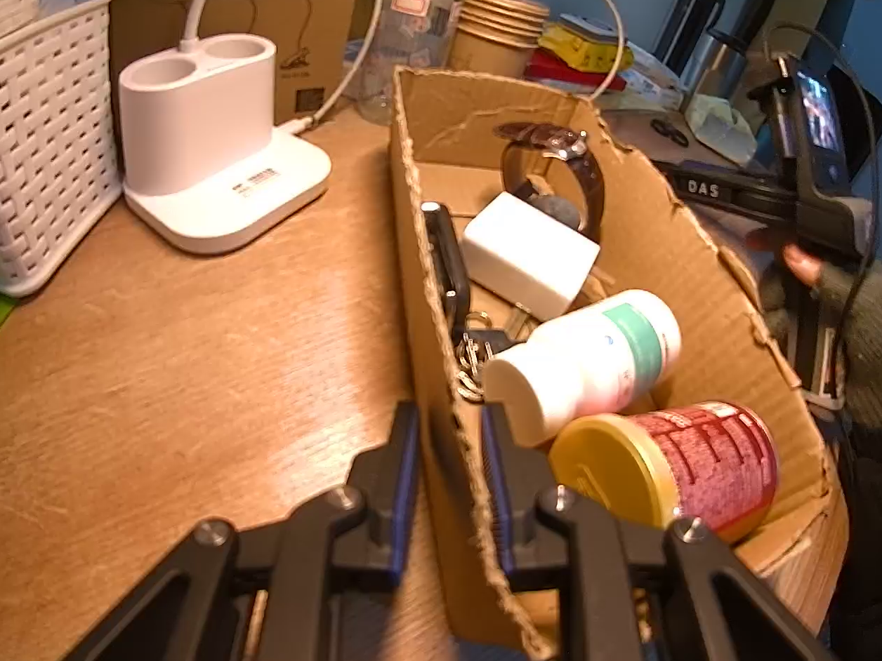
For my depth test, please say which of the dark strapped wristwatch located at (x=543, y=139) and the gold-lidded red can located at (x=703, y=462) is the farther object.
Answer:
Farther: the dark strapped wristwatch
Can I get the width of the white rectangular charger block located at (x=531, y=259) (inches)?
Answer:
Probably around 2.2 in.
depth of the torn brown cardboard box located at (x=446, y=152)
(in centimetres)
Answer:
Its depth is about 26.3 cm.
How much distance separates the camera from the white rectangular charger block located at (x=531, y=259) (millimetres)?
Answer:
That's 183 mm.
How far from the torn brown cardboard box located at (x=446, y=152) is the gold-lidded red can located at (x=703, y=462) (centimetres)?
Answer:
That's roughly 23.0 cm.
